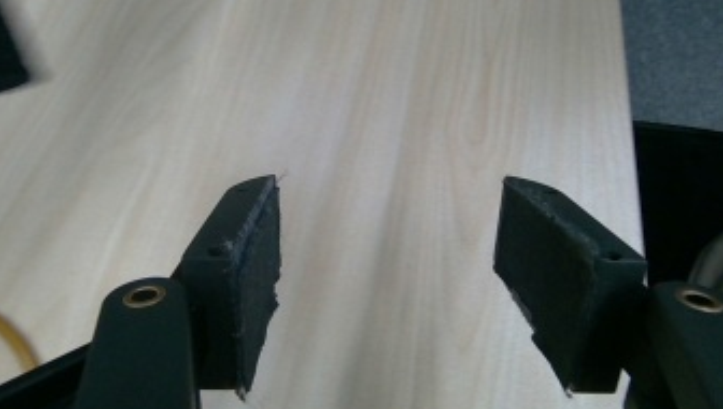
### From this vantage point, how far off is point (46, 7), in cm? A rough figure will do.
About 29 cm.

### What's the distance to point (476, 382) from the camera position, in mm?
About 176 mm from the camera.

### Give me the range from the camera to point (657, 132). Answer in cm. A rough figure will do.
Approximately 42 cm.

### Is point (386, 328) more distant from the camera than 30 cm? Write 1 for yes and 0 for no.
0

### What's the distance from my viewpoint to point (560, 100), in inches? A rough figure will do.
9 in.

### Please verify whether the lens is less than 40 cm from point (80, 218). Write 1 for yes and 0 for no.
1

